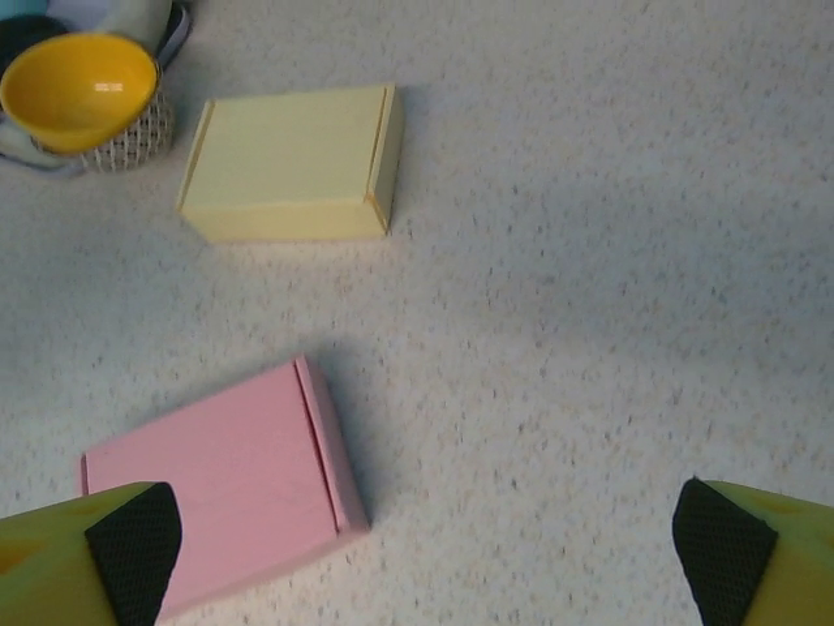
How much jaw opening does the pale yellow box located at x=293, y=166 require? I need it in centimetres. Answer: Maybe 11 cm.
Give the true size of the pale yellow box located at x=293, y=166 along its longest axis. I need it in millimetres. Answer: My estimate is 158 mm.
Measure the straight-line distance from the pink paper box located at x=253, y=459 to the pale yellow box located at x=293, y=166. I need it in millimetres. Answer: Approximately 199 mm.
